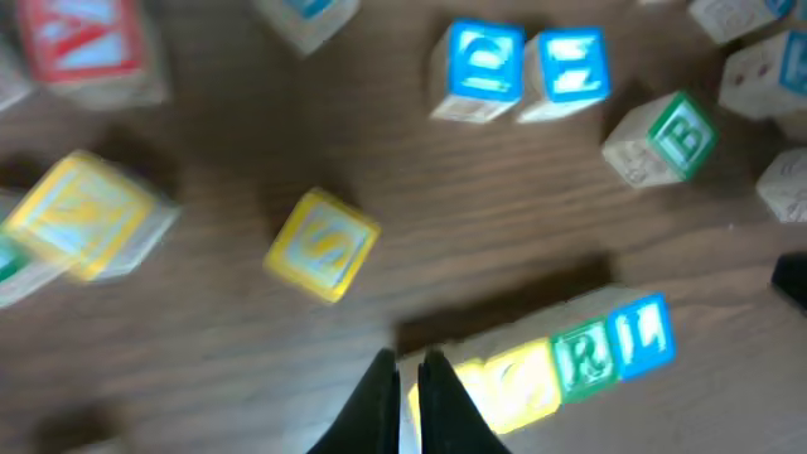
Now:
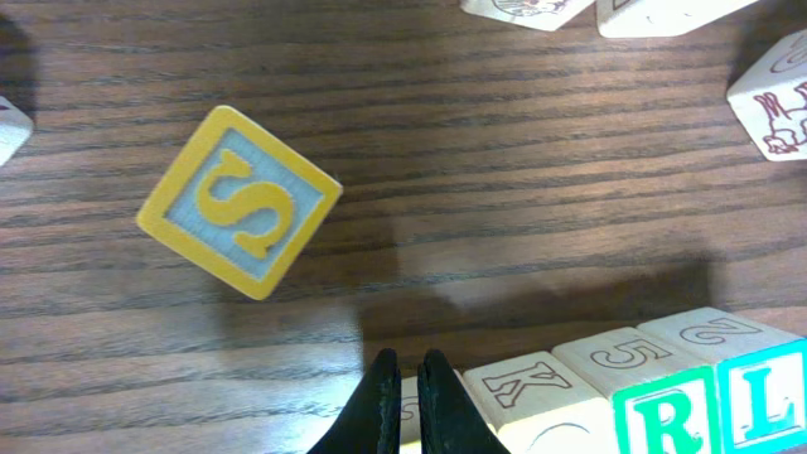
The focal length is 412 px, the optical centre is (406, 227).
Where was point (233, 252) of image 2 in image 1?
[324, 272]
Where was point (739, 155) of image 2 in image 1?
[613, 186]
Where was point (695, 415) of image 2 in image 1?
[597, 349]
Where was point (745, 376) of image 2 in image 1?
[626, 321]
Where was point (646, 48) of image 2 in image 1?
[546, 127]
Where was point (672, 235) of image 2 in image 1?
[580, 241]
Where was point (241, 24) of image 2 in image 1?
[301, 137]
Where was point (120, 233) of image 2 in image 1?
[233, 272]
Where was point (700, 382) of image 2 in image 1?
[598, 328]
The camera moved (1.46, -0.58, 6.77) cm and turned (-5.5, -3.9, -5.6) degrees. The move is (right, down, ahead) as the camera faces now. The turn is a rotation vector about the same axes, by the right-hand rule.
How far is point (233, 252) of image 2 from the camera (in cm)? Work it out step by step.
Same point in image 1: (324, 272)
Lens distortion: small
With the camera's turn undone = (324, 272) rotated by (5.5, 3.9, 5.6) degrees = (351, 225)
Disparity in x = 351 - 233 = 118 px
Pixels from centre = 351 - 406 = -55 px
Depth = (focal length * move right - pixels from centre * move ahead) / disparity = (412 * 1.46 - (-55) * 6.77) / 118 = (601.52 - (-372.35)) / 118 = 973.87 / 118 = 8.3 cm
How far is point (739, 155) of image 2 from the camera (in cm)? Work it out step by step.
Same point in image 1: (613, 186)
Lens distortion: small
With the camera's turn undone = (613, 186) rotated by (5.5, 3.9, 5.6) degrees = (657, 166)
Disparity in x = 657 - 739 = -82 px
Pixels from centre = 657 - 406 = 251 px
Depth = (focal length * move right - pixels from centre * move ahead) / disparity = (412 * 1.46 - 251 * 6.77) / (-82) = (601.52 - 1699.27) / (-82) = -1097.75 / (-82) = 13.4 cm
